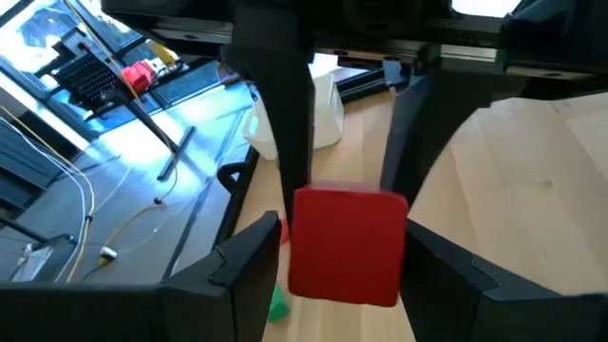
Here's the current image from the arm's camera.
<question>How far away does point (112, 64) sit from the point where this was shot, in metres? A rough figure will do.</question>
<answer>2.15 m</answer>
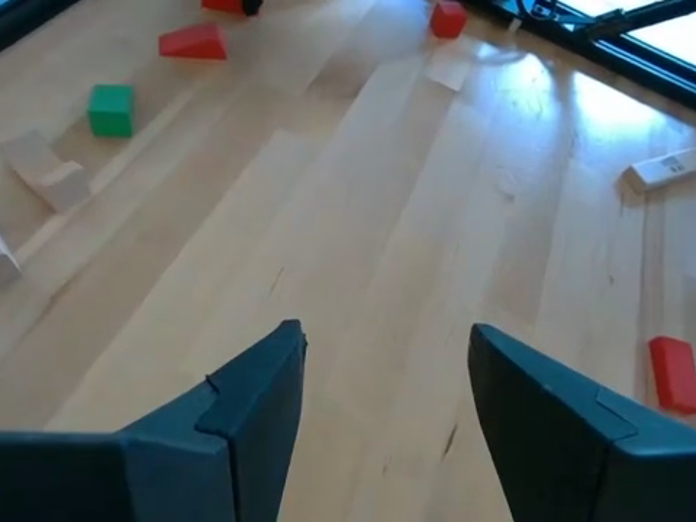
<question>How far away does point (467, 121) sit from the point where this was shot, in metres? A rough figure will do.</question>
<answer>0.52 m</answer>
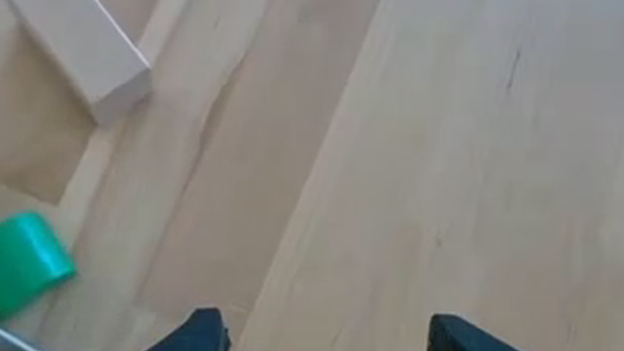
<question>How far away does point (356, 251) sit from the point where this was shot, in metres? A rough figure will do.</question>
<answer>0.30 m</answer>
